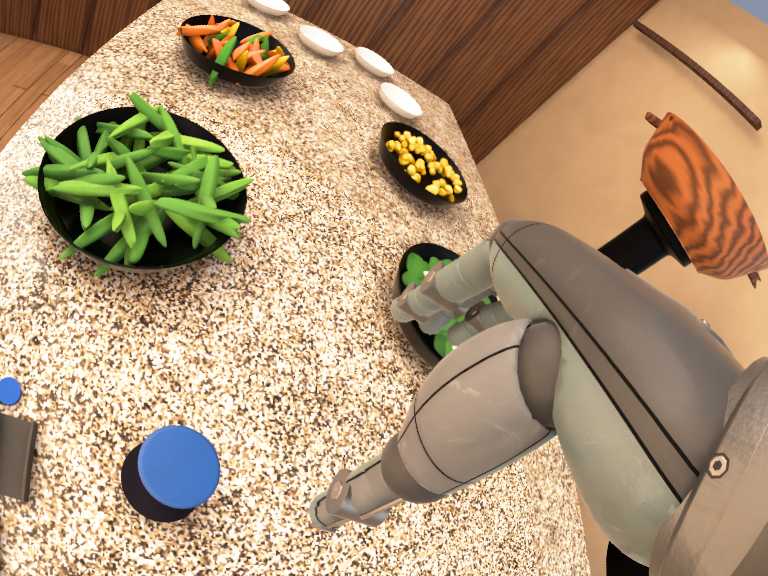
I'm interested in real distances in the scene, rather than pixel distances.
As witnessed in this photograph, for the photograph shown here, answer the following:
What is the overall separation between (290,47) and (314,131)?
529 mm

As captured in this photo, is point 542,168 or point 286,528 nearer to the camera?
point 286,528

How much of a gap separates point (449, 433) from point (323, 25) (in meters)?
2.499

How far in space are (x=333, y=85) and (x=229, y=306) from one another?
983mm

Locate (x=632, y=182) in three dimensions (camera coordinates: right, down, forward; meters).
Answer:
(1.396, -0.593, 1.818)

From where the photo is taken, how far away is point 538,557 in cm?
67.9

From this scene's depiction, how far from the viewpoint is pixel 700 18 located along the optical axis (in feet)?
4.722

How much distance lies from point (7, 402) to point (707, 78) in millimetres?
2718

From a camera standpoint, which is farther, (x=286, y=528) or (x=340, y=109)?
(x=340, y=109)

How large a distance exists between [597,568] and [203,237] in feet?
7.007

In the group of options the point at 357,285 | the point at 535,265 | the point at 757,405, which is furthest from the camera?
the point at 357,285

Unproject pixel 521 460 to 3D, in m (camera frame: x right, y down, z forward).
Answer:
(0.324, 0.406, 0.813)

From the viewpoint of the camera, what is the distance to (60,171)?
40.9 cm

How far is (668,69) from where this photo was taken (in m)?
1.659

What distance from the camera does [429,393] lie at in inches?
3.88

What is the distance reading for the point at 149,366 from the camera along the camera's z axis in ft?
1.511

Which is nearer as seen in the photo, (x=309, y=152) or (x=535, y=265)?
(x=535, y=265)

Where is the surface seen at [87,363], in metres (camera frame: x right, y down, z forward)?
(-0.393, 0.100, 0.403)

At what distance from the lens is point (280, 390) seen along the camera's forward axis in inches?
22.43

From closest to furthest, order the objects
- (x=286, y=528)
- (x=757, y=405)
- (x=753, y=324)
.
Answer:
(x=757, y=405) < (x=286, y=528) < (x=753, y=324)

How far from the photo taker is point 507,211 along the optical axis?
2.601 meters

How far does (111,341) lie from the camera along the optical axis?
1.444 feet

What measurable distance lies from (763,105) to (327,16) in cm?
250.4
